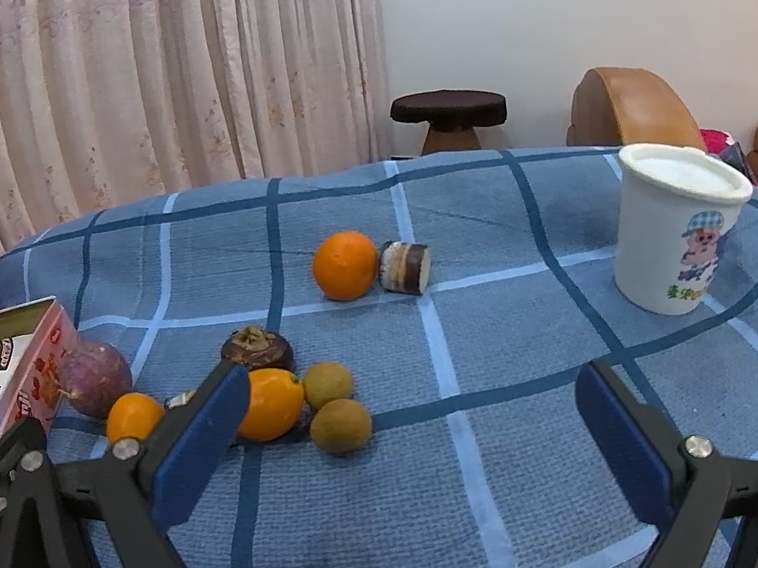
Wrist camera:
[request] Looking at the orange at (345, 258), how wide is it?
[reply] 4.5 cm.
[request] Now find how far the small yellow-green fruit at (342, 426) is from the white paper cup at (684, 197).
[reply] 21.8 cm.
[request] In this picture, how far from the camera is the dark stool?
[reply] 188.1 cm.
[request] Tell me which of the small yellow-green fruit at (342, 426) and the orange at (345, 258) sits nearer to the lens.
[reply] The small yellow-green fruit.
